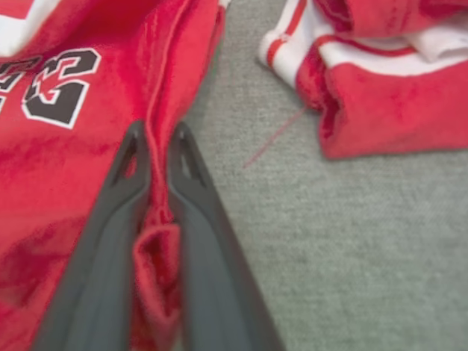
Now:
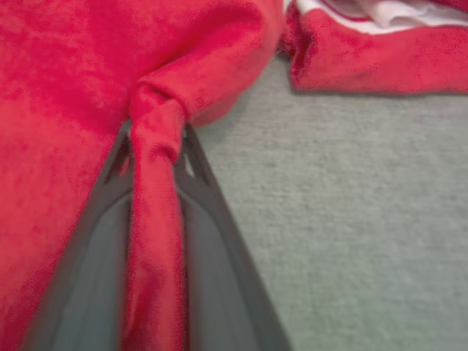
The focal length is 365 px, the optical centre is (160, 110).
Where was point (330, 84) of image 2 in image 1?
[367, 150]
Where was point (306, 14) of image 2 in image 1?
[332, 69]
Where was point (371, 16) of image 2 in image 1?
[414, 47]
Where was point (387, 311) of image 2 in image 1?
out of view
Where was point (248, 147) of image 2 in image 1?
[274, 239]
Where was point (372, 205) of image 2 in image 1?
[425, 304]
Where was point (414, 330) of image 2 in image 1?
out of view
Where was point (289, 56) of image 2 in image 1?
[316, 113]
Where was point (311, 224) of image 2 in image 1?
[352, 334]
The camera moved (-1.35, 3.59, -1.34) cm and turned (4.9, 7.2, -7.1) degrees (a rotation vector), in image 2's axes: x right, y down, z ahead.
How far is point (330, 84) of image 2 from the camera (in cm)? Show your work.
In image 1: (367, 150)
Lens distortion: small
With the camera's turn undone = (367, 150) rotated by (-4.9, -7.2, 7.1) degrees = (305, 200)
Shift in y = 200 - 84 = 116 px
Pixels from centre = 200 - 110 = 90 px
Depth = (focal length * move down - pixels from centre * move ahead) / shift = (365 * 3.59 - 90 * (-1.34)) / 116 = (1310.35 - (-120.6)) / 116 = 1430.95 / 116 = 12.3 cm
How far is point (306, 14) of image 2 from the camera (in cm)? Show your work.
In image 1: (332, 69)
Lens distortion: small
With the camera's turn undone = (332, 69) rotated by (-4.9, -7.2, 7.1) degrees = (280, 119)
Shift in y = 119 - 14 = 105 px
Pixels from centre = 119 - 110 = 9 px
Depth = (focal length * move down - pixels from centre * move ahead) / shift = (365 * 3.59 - 9 * (-1.34)) / 105 = (1310.35 - (-12.06)) / 105 = 1322.41 / 105 = 12.6 cm
